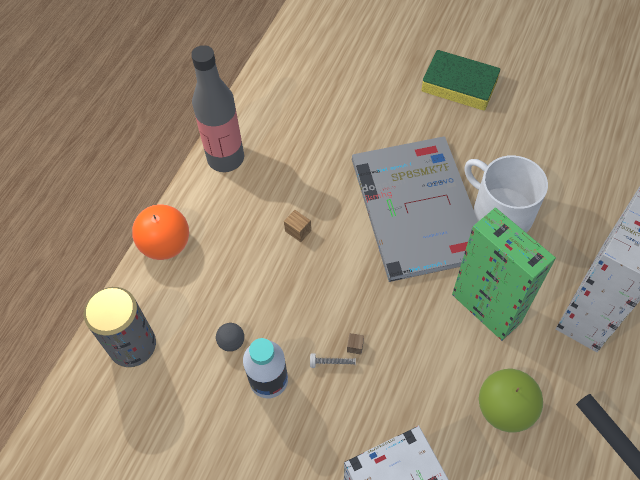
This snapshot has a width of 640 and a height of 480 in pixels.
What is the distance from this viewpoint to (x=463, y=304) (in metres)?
1.045

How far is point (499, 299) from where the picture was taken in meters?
0.951

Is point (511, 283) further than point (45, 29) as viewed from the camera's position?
No

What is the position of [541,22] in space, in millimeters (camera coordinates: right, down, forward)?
(393, -386, 1317)

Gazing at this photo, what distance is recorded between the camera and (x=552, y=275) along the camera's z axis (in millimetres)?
1069

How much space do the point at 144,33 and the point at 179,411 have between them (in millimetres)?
1695

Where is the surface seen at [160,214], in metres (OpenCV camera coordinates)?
(-0.225, -0.036, 1.048)

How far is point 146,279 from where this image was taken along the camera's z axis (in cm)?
108.0

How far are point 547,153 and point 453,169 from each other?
15.9 cm

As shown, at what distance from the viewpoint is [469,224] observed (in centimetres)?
109.7

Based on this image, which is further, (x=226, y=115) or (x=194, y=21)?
(x=194, y=21)

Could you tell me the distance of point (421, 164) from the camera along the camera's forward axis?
1.152m

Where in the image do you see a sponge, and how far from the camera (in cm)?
[460, 79], 121.4 cm

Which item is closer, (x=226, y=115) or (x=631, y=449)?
(x=631, y=449)

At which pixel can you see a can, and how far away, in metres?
(120, 326), 0.911 metres

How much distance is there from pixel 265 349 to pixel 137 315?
0.554 ft

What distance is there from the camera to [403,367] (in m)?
1.005

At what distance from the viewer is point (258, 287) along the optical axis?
1.069 meters

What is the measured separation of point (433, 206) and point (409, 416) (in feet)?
1.048
